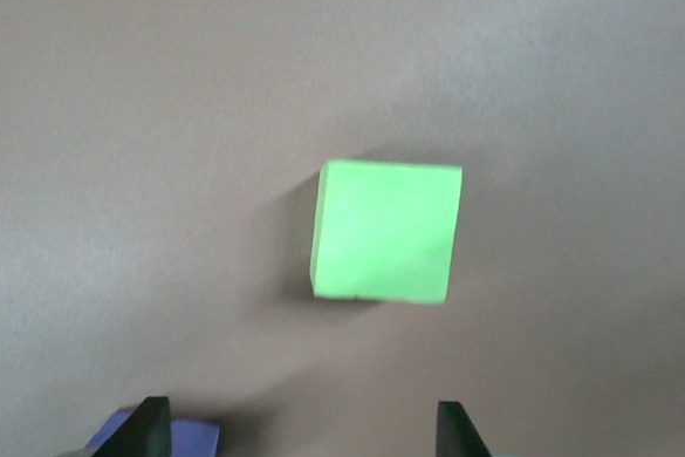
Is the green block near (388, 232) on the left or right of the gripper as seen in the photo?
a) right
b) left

a

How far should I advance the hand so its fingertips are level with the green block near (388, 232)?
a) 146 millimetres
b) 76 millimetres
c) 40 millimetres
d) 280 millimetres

c

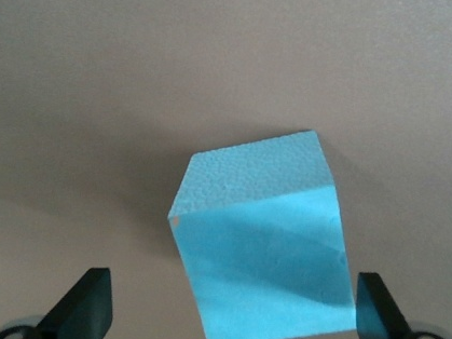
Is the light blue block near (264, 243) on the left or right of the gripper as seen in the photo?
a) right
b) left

a

